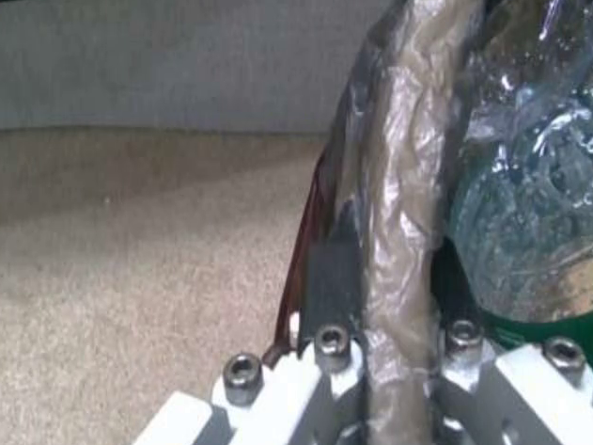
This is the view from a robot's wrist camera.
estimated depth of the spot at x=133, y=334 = 45.9cm
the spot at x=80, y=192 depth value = 53.0cm
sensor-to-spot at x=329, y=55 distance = 47.5cm
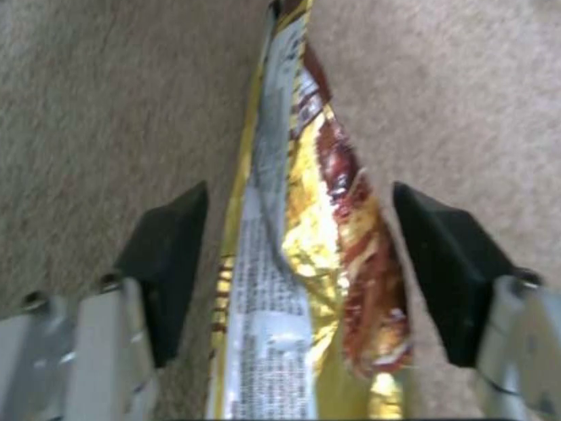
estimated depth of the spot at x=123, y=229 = 17.9cm
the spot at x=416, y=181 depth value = 19.4cm
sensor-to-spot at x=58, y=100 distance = 18.0cm
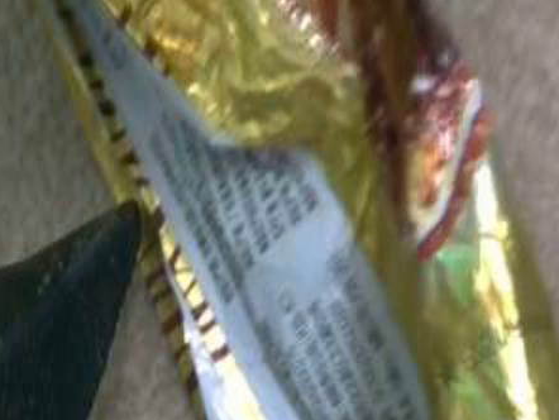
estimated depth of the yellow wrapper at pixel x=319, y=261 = 12.3cm
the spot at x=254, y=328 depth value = 12.7cm
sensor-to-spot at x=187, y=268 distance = 13.1cm
